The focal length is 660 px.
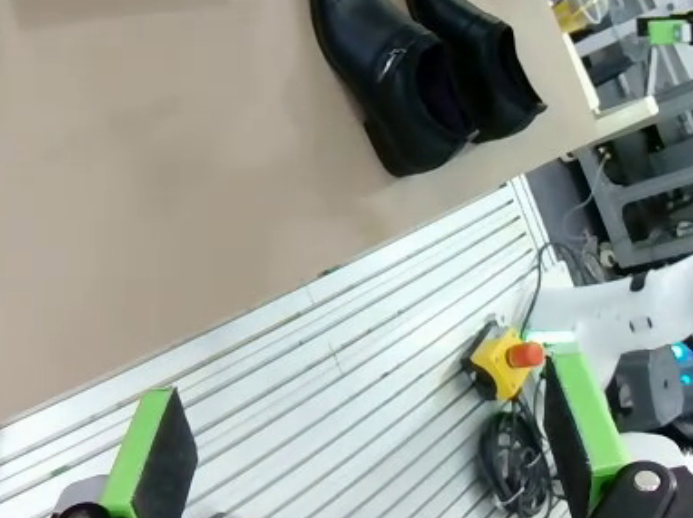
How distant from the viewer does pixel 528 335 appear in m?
0.989

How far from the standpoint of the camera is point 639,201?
2741 mm

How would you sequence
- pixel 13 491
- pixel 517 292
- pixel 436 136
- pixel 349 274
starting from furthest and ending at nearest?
pixel 517 292 → pixel 349 274 → pixel 436 136 → pixel 13 491

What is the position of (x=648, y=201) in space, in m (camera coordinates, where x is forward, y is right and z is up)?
(2.727, 1.353, 0.237)

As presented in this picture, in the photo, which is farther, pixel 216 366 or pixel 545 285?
pixel 545 285

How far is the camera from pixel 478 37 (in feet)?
2.419

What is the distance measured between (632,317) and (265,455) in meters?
0.543

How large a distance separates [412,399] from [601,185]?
7.235ft

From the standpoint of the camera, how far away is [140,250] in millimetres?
500

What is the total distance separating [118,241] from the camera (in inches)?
19.28

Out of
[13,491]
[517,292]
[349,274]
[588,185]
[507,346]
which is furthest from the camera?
[588,185]

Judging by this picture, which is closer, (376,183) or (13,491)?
(13,491)

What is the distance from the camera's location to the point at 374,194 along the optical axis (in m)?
0.678

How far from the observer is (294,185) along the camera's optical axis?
2.012 feet

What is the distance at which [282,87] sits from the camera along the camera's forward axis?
623 mm

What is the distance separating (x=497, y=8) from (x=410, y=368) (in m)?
0.546

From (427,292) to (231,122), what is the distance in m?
0.424

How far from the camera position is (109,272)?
481 mm

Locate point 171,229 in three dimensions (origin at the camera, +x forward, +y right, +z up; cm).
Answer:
(52.2, -14.2, 2.3)

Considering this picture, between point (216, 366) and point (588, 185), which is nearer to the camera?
point (216, 366)

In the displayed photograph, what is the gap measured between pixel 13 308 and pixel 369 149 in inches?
15.64

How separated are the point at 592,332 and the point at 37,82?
0.803 meters

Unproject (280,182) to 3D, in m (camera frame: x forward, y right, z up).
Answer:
(0.602, -0.061, 0.071)
